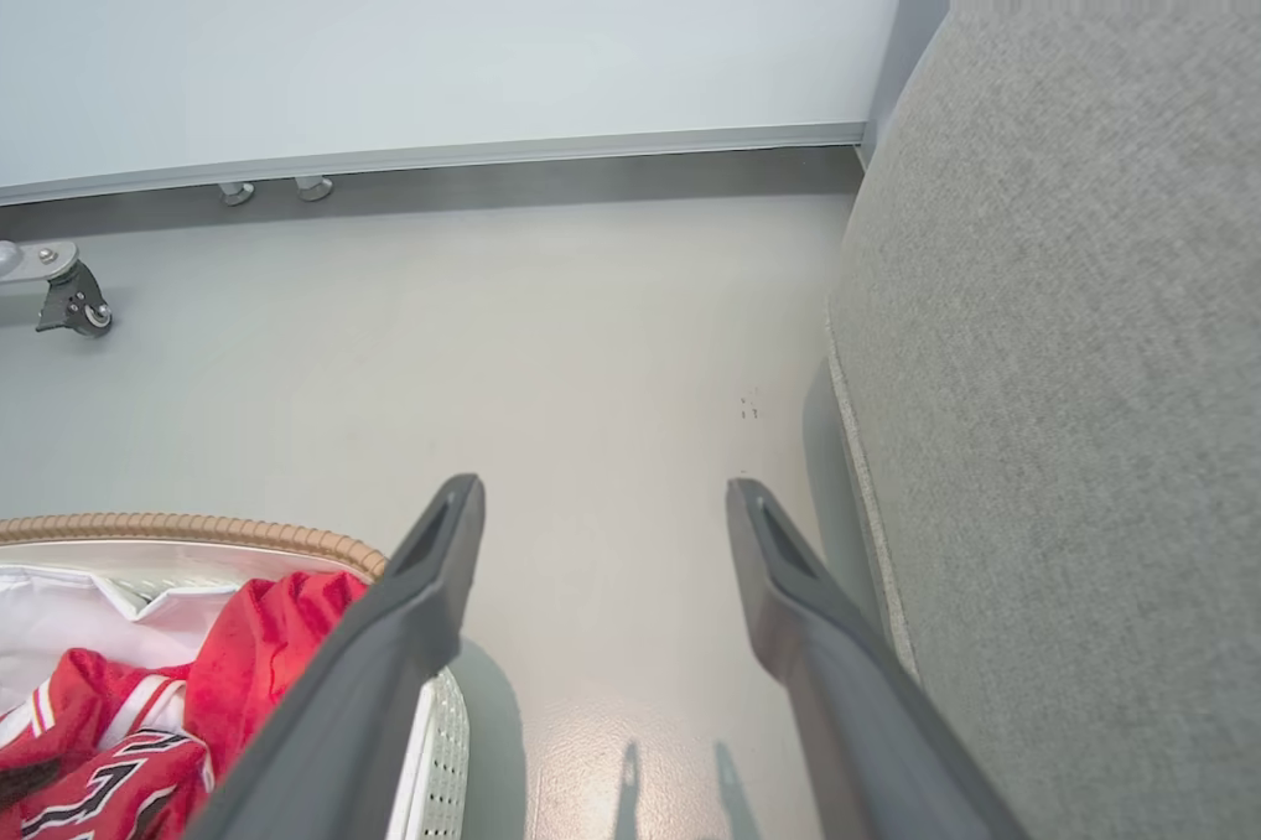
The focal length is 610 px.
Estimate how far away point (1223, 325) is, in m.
0.12
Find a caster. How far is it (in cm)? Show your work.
Position in the image: (72, 305)
Edge pixels: (73, 330), (81, 262)
Size in pixels = sqrt((81 - 73)^2 + (330 - 262)^2) = 68 px
Physical size ≈ 6.3 cm
Depth = focal length * physical size / size in pixels = 610 * 6.3 / 68 = 56.5 cm
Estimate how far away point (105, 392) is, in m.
0.53
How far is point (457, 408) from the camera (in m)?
0.48
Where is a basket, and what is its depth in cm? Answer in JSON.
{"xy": [155, 553], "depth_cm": 28.7}
